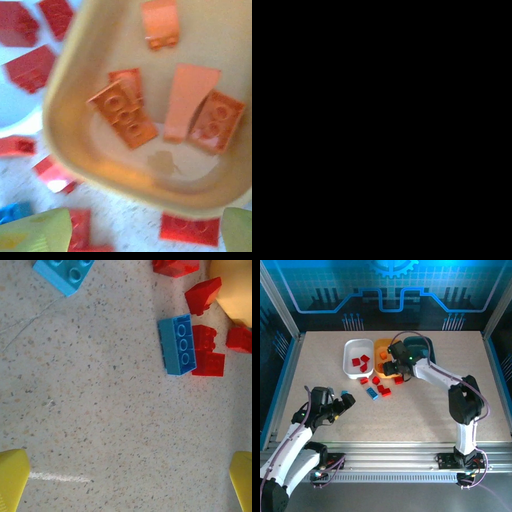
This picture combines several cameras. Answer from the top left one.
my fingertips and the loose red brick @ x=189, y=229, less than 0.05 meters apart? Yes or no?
no
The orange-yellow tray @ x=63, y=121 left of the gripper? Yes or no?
yes
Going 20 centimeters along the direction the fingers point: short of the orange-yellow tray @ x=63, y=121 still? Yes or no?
no
